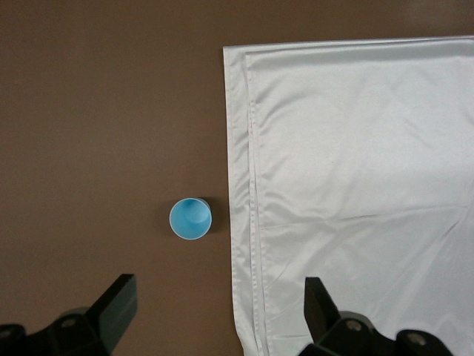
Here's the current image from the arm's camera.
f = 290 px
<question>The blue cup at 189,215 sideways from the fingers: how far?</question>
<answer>0.094 meters to the left</answer>
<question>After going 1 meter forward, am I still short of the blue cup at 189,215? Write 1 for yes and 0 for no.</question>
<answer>0</answer>
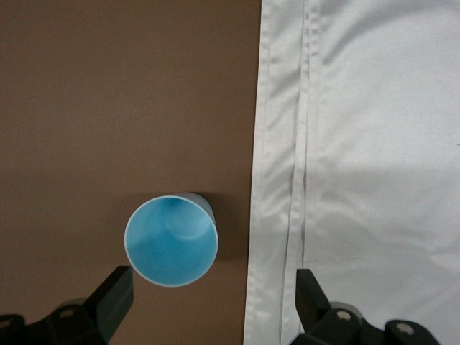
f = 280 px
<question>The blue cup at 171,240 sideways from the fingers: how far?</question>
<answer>0.055 meters to the left</answer>
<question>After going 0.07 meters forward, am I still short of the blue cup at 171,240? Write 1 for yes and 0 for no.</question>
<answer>1</answer>
